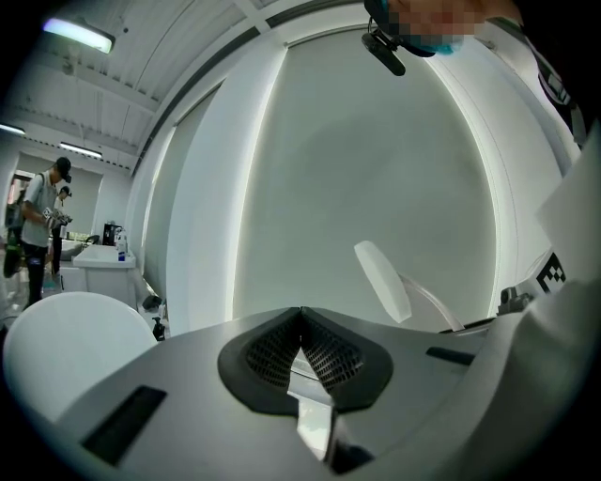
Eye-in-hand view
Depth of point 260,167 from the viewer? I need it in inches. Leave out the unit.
19
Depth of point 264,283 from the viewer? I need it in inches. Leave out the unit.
17
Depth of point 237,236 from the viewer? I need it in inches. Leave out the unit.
19
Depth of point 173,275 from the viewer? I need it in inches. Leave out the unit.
17
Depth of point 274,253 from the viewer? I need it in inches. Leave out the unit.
17
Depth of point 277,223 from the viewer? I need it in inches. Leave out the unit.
17
